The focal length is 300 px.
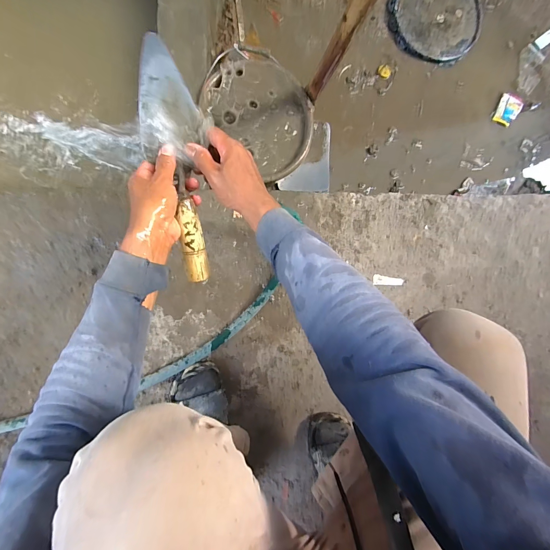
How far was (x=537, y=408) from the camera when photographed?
735mm

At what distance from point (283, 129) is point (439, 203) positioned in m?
0.414

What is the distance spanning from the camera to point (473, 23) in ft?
3.463

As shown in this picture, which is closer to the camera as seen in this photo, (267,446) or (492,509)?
(492,509)

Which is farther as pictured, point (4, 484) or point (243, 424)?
point (243, 424)

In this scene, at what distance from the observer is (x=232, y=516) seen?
0.192 m

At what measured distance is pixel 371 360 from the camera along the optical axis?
0.302m

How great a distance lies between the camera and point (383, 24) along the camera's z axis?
1004mm

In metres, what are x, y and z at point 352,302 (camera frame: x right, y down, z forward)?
(0.083, 0.030, 0.325)

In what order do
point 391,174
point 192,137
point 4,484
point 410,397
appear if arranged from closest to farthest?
point 410,397 → point 4,484 → point 192,137 → point 391,174

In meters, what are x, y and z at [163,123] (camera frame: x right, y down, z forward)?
(-0.149, -0.203, 0.407)

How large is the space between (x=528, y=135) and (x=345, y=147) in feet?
2.248

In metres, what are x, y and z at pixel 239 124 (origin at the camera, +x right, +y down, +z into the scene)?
(-0.083, -0.351, 0.708)

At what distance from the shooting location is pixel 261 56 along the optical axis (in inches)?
28.34

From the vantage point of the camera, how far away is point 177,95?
1.347 feet

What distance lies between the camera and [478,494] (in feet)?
0.634

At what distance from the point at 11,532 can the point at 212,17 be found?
1204mm

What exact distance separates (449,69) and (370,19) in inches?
12.56

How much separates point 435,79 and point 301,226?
1013 millimetres

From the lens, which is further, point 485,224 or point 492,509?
point 485,224

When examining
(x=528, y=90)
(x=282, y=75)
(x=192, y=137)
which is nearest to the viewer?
(x=192, y=137)

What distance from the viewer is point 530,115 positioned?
1.064m

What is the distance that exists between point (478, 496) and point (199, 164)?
444 millimetres
